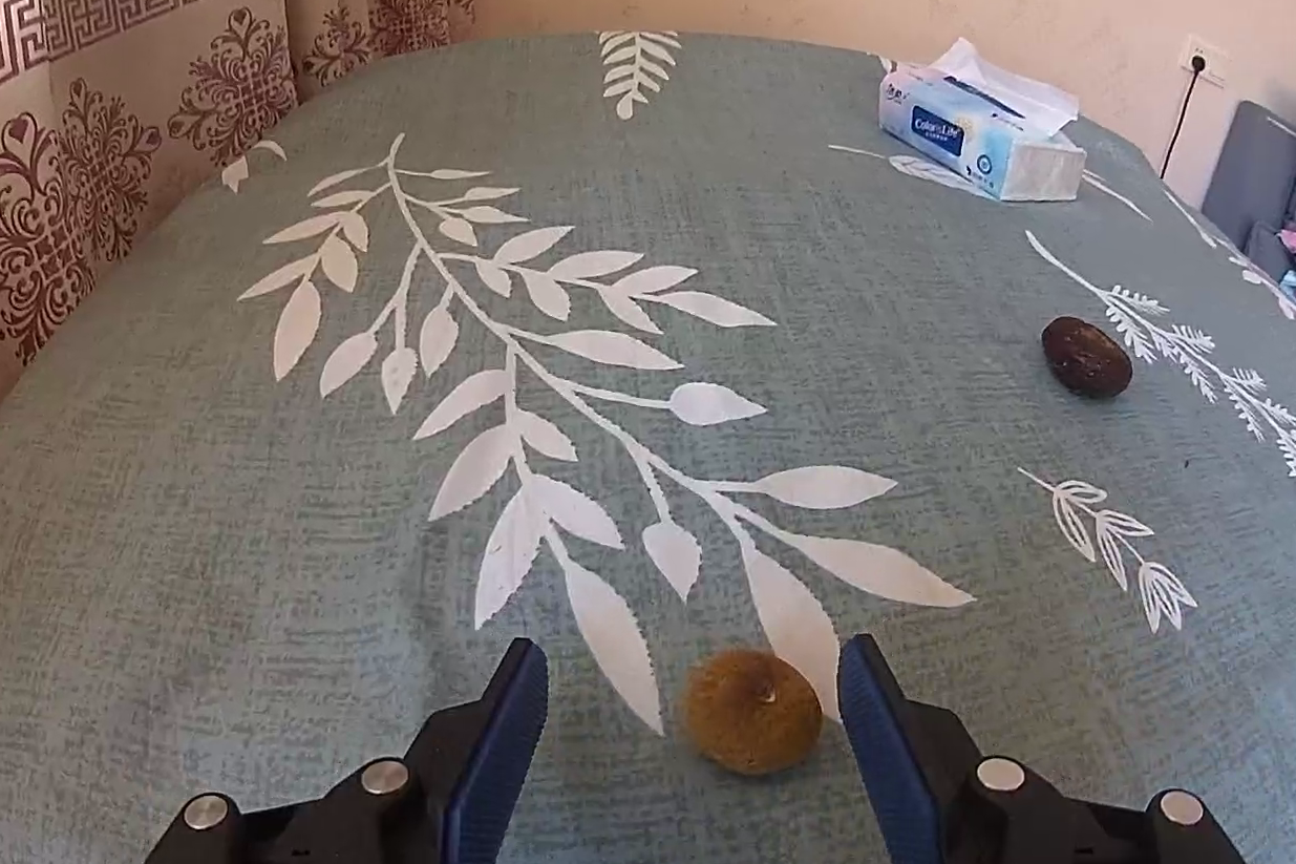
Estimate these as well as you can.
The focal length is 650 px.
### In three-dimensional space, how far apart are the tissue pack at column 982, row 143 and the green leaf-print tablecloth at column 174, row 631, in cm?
roughly 44.6 cm

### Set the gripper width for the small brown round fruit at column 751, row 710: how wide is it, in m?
roughly 0.028 m

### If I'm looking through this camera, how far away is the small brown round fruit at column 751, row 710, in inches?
roughly 4.6 in

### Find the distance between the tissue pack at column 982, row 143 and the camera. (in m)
roughly 0.327 m

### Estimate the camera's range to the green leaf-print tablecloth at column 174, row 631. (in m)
roughly 0.123 m

